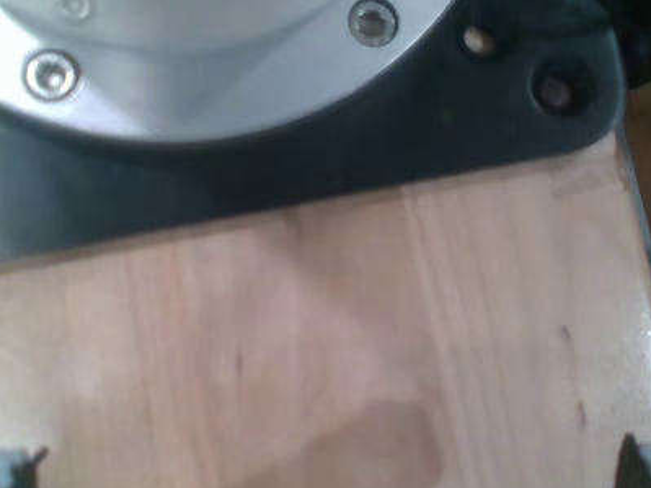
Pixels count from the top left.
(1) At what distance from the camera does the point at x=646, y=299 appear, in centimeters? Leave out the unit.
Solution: 18.8
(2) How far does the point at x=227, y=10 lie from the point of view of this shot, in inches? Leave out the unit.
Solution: 4.5
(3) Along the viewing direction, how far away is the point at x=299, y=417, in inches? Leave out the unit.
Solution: 7.1
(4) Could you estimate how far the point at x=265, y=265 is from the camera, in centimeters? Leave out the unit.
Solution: 18.2
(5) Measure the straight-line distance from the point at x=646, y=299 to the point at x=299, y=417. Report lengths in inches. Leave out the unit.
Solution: 2.7
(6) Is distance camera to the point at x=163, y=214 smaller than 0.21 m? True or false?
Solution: True.
